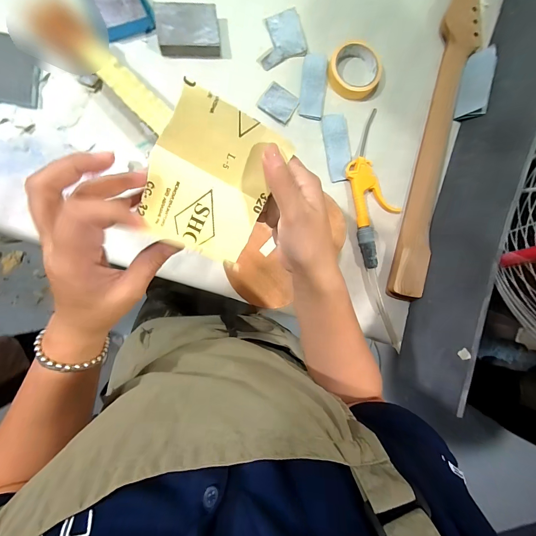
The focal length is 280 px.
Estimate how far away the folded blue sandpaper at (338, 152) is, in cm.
51.2
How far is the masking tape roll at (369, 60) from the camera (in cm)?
51.0
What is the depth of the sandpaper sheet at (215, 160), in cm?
21.5
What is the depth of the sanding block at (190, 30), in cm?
46.7
